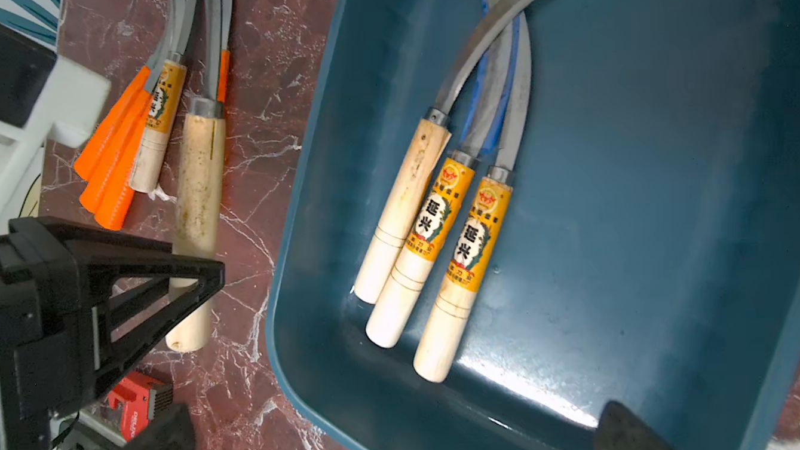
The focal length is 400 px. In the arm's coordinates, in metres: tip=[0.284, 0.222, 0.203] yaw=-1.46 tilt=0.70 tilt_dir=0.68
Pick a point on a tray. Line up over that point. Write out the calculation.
Tray: at (718, 55)
Going straight down, the gripper lands at: (511, 308)
Gap right in the picture ≈ 0.116 m
Gap up in the picture ≈ 0.138 m
Picture right, in the arm's axes = (cos(yaw), sin(yaw)) = (cos(-1.46), sin(-1.46)) = (0.111, -0.994)
Picture up, in the arm's axes = (-sin(yaw), cos(yaw)) = (0.994, 0.111)
Move = gap right × picture right + gap up × picture up = 0.116 × (0.111, -0.994) + 0.138 × (0.994, 0.111) = (0.150, -0.100) m
Target = tip + move = (0.284, 0.222) + (0.150, -0.100) = (0.434, 0.122) m
Distance to move = √(0.150² + (-0.100)²) = 0.180 m
Lined up before the move (within 0.02 m)? 0.180 ≥ 0.02, so no
